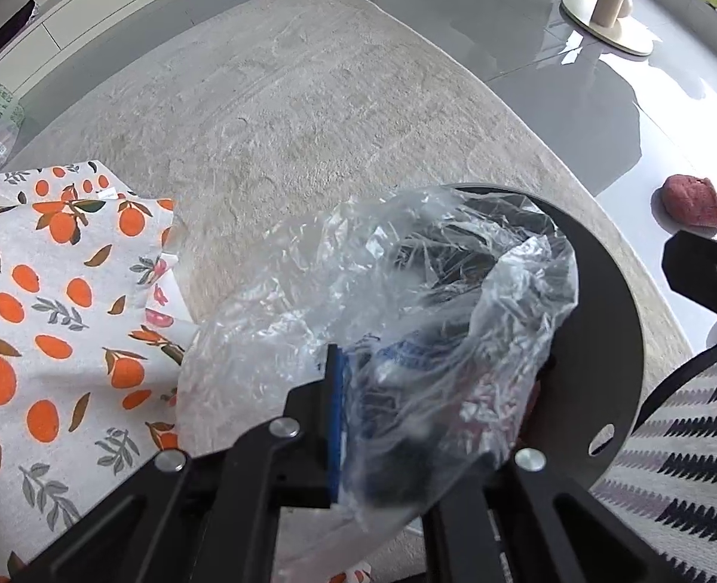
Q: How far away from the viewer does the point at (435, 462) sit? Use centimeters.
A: The depth is 7.1 cm.
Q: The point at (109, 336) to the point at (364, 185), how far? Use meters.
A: Approximately 0.454 m.
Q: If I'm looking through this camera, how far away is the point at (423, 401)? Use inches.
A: Estimated at 3.2 in.
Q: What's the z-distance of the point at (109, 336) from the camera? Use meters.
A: Close to 0.171 m.
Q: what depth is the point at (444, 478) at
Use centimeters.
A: It's 6.7 cm away.
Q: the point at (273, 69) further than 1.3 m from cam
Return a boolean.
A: False
